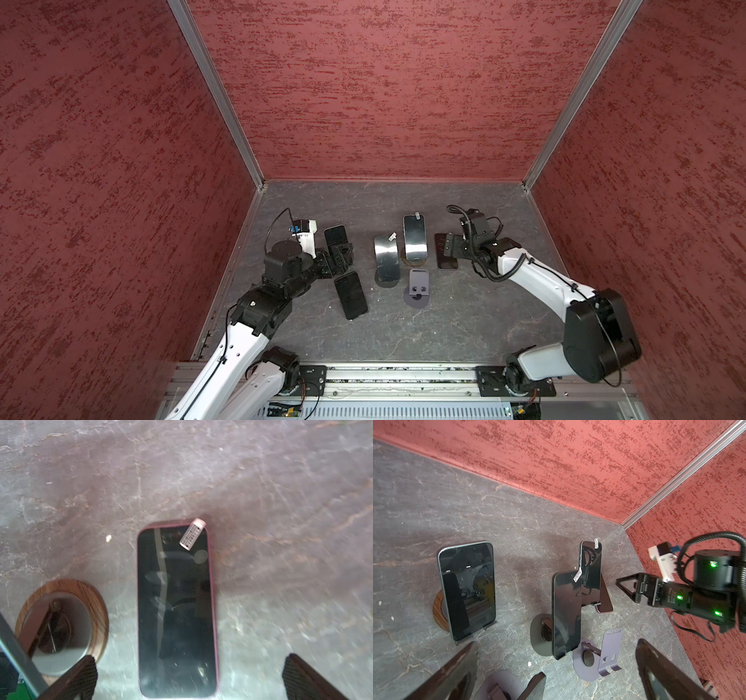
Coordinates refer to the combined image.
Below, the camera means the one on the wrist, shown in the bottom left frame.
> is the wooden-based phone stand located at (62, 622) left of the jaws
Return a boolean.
True
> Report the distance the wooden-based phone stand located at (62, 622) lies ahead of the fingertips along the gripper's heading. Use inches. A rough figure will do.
That'd be 3in.
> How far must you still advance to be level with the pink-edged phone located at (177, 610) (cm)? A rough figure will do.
The pink-edged phone located at (177, 610) is 8cm ahead.
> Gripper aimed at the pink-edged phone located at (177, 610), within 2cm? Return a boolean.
False
